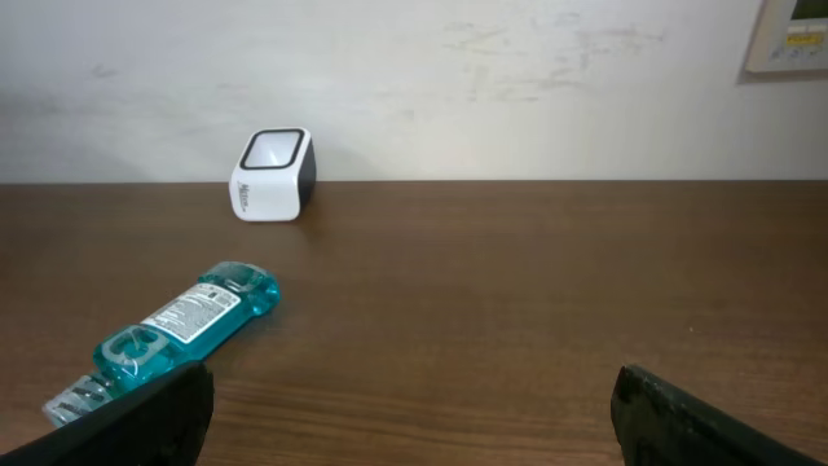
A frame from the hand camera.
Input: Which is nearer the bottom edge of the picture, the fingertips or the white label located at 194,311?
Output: the fingertips
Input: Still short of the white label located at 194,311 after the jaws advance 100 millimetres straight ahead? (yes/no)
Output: yes
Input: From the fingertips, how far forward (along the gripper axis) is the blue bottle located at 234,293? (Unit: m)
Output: approx. 0.230 metres
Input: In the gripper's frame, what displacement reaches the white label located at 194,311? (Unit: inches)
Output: left 6.9 inches, down 5.0 inches, forward 8.1 inches
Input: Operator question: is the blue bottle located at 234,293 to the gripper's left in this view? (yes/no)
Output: yes
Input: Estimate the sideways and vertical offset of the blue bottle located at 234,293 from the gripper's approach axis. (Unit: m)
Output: left 0.151 metres, down 0.125 metres
